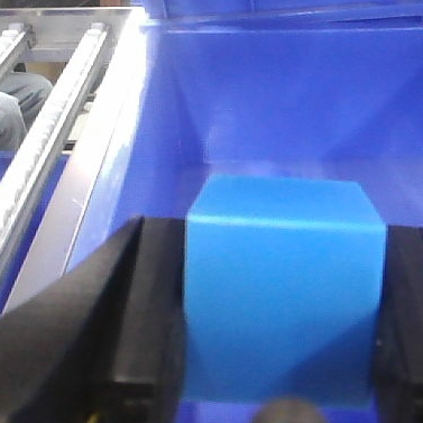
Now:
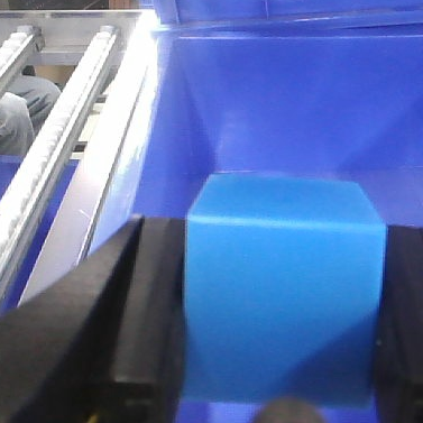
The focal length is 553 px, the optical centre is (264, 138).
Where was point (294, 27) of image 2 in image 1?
[279, 21]
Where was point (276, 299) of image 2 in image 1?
moved
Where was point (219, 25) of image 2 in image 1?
[206, 19]
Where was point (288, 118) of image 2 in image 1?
[274, 109]
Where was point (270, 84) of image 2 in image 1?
[256, 77]
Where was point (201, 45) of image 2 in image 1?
[188, 39]
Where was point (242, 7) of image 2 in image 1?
[229, 2]
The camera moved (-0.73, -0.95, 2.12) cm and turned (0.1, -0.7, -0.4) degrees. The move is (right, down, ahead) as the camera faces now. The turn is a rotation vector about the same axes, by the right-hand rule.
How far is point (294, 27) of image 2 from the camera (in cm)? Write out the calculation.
In image 1: (279, 21)
Lens distortion: small
Without the rotation = (279, 21) rotated by (-0.1, 0.7, 0.4) degrees = (287, 22)
Parallax in x = 287 - 294 = -7 px, too small to triangulate
Estimated depth ≈ 58.7 cm
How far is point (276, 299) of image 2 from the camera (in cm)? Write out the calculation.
In image 1: it moved, so can't triangulate
Estimated depth ≈ 9.8 cm
